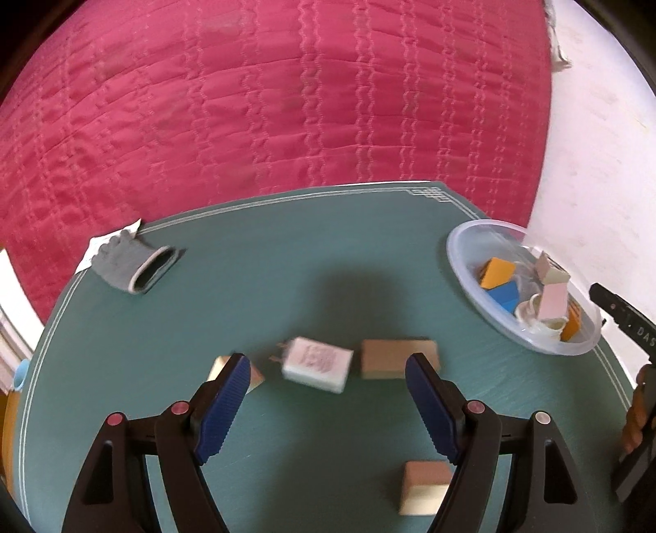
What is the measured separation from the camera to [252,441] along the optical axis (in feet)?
0.471

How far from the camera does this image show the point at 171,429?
0.057 metres

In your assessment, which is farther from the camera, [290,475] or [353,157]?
[353,157]

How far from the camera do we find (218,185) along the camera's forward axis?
1.327 feet

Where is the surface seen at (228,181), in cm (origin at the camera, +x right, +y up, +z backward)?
(-18.5, 19.5, -40.8)

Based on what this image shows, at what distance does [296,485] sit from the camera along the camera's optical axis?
0.401 feet

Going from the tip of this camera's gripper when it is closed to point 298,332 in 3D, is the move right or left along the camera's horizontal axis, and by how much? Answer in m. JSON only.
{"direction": "left", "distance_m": 0.027}

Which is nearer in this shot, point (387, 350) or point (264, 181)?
point (387, 350)

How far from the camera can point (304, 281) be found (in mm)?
261

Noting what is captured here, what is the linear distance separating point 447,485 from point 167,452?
0.141 m

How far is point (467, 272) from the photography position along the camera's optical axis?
0.706ft

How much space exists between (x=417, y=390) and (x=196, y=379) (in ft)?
0.557

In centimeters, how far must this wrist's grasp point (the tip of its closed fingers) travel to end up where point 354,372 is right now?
6.5

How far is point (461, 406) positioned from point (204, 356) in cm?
19.6

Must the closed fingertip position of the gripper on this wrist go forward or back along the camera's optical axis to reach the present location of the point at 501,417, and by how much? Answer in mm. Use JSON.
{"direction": "back", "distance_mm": 65}

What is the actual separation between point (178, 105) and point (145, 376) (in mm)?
419

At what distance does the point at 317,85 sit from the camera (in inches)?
13.26

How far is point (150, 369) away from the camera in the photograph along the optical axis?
179 millimetres

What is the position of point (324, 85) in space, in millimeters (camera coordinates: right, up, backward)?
(-10, 355, -339)

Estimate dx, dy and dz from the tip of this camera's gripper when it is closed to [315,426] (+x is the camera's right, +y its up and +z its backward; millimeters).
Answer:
(-10, -59, -23)

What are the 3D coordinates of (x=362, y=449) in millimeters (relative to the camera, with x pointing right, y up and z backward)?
(21, -105, -140)

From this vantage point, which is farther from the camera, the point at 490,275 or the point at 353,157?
the point at 353,157

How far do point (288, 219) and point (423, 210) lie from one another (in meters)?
0.220

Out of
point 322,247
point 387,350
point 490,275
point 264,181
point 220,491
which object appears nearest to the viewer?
point 220,491

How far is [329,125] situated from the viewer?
0.394 meters

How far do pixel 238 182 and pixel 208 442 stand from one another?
448 millimetres

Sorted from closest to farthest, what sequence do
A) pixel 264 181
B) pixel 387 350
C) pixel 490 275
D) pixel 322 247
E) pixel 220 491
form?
pixel 220 491
pixel 387 350
pixel 490 275
pixel 322 247
pixel 264 181
